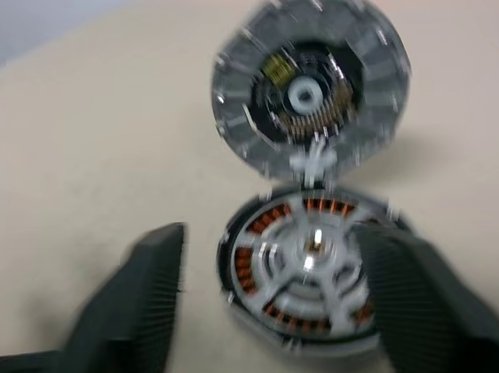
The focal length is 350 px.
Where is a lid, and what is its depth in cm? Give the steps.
Pixel: (311, 79)
Edge pixels: (241, 158), (384, 16)
Size in the image = √((384 - 241)² + (158 - 16)²) = 202 px
Real size ≈ 9.1 cm
Depth = focal length × real size / size in the image = 350 × 9.1 / 202 = 15.8 cm
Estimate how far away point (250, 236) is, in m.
0.179
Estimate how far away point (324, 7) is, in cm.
14.8
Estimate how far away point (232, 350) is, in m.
0.163
